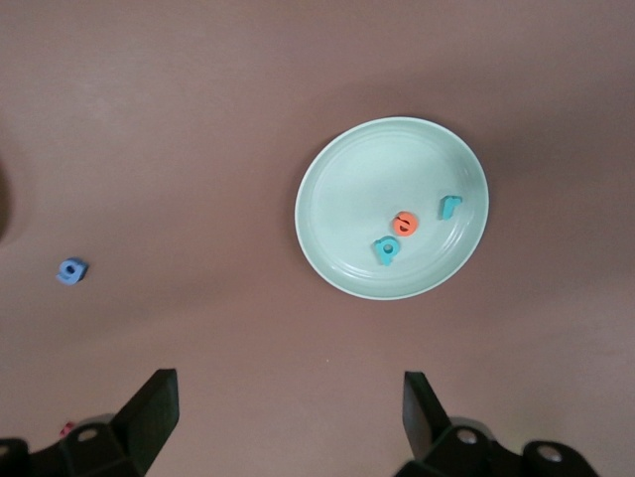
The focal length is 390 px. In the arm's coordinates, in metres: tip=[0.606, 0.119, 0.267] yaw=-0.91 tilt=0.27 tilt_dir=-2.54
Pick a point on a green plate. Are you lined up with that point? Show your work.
Green plate: at (392, 210)
Where the gripper would land: (310, 204)
Error right in the picture ≈ 0.087 m
Error up in the picture ≈ -0.010 m
Picture right, in the arm's axes = (cos(yaw), sin(yaw)) = (cos(-0.91), sin(-0.91)) = (0.614, -0.790)
Picture up, in the arm's axes = (-sin(yaw), cos(yaw)) = (0.790, 0.614)
Move = error right × picture right + error up × picture up = 0.087 × (0.614, -0.790) + (-0.010) × (0.790, 0.614) = (0.046, -0.075) m
Goal = tip + move = (0.606, 0.119) + (0.046, -0.075) = (0.652, 0.044) m
Distance to move = √(0.046² + (-0.075)²) = 0.088 m
Lined up (within 0.02 m)? 0.088 ≥ 0.02, so no
